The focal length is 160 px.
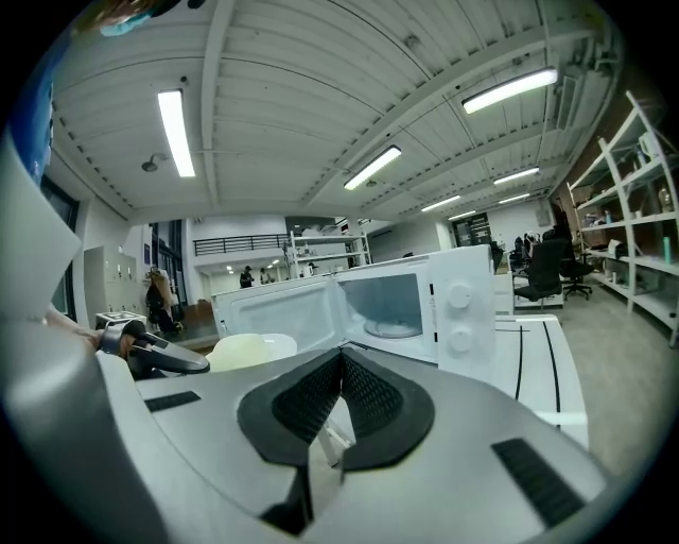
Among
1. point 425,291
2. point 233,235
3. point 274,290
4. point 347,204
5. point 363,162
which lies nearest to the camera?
point 425,291

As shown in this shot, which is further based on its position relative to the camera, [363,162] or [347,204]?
[347,204]

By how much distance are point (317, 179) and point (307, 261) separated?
5.540ft

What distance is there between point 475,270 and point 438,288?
0.225ft

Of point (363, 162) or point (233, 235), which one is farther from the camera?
point (233, 235)

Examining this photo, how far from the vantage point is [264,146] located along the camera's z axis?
69.20 inches

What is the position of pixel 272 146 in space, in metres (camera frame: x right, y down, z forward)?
(-0.979, -1.731, 1.798)

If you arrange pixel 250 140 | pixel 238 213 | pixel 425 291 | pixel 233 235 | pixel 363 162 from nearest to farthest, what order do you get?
pixel 425 291, pixel 250 140, pixel 363 162, pixel 238 213, pixel 233 235

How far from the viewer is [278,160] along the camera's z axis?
214.1 centimetres

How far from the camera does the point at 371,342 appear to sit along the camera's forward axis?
1.445 ft

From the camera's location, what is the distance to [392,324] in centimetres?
50.7

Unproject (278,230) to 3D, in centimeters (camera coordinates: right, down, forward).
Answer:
(-287.4, -181.1, 681.3)

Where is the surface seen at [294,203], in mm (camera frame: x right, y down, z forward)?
(-1153, -1606, 3603)

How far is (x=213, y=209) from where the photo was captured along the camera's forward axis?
260.2 centimetres

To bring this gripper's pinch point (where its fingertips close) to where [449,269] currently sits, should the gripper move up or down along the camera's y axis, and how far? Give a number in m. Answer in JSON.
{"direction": "up", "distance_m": 0.055}

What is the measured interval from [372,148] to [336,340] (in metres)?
2.762

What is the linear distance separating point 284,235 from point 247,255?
1.864 m

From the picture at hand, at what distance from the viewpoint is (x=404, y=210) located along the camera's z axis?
4776 mm

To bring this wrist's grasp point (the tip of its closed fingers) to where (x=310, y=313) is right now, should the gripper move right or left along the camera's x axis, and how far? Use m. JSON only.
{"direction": "left", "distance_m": 0.088}

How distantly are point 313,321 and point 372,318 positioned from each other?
245mm

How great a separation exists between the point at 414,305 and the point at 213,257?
804.8 cm

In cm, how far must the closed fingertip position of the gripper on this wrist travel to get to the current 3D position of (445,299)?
22.5

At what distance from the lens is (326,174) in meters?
2.752

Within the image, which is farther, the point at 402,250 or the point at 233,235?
the point at 233,235

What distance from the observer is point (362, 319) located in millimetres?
590

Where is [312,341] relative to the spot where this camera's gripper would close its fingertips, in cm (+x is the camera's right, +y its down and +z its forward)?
(-8.2, 16.0, 34.4)

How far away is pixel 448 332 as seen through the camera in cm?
24.0
